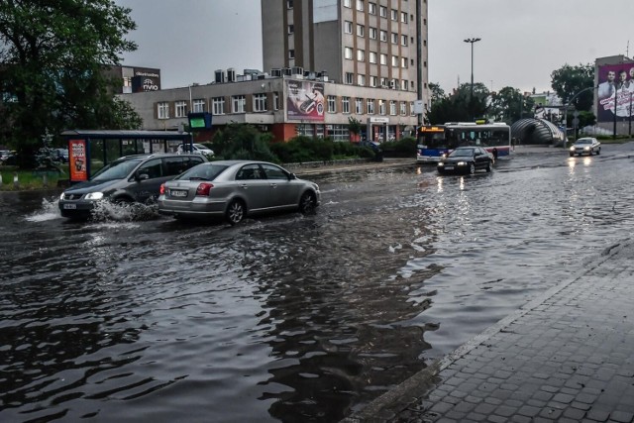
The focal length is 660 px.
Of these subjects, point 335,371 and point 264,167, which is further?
point 264,167

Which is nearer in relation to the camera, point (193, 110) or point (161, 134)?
point (161, 134)

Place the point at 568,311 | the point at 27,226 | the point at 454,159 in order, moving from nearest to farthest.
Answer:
the point at 568,311
the point at 27,226
the point at 454,159

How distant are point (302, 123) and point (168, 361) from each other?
65612 mm

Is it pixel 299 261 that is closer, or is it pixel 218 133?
pixel 299 261

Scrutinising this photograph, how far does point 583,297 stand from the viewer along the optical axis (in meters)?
7.40

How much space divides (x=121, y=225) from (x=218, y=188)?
2518mm

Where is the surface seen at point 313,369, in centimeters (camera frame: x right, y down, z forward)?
(-3, 133, 555)

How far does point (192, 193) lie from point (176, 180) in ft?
2.54

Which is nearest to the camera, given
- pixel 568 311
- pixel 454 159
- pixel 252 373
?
pixel 252 373

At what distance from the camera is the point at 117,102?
42.2 meters

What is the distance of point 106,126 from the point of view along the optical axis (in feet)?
132

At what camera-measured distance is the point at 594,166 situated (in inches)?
1538

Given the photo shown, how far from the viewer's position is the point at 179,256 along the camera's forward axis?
11.2 m

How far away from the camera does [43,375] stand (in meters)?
5.45

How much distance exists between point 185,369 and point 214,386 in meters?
0.52

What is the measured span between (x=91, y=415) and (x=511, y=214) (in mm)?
13803

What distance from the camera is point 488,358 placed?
5324 mm

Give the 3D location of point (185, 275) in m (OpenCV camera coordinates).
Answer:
(-1.90, 0.93, 9.52)

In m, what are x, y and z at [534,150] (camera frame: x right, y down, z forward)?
(24.90, -7.03, 75.19)

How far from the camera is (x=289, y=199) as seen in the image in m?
17.2

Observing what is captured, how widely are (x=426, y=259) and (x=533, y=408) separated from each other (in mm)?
6371

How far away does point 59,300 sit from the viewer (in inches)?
318
